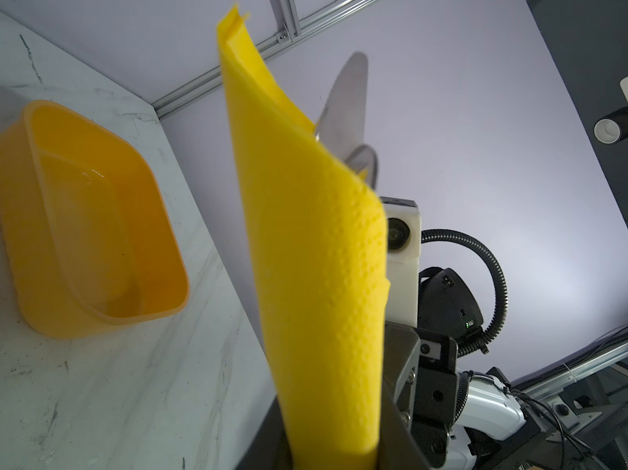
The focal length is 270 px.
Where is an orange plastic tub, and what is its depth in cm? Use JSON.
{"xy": [93, 251], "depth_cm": 33.6}
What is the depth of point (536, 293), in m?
0.691
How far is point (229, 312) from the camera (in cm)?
57.8
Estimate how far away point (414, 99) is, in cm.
69.3
